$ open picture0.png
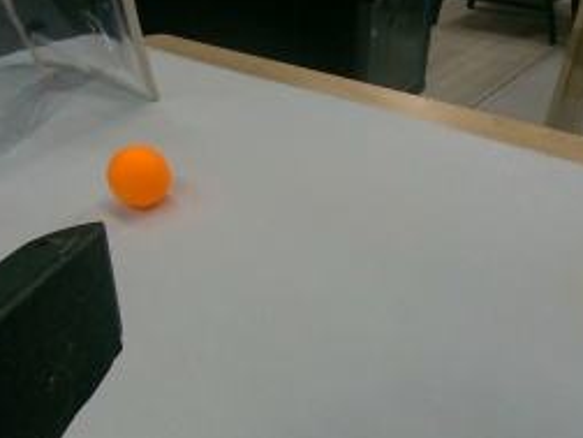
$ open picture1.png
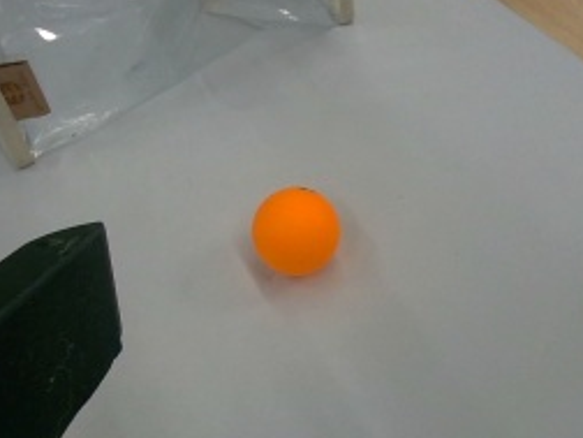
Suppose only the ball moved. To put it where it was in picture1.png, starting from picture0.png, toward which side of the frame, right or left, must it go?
right
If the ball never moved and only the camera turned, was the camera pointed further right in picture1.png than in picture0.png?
no
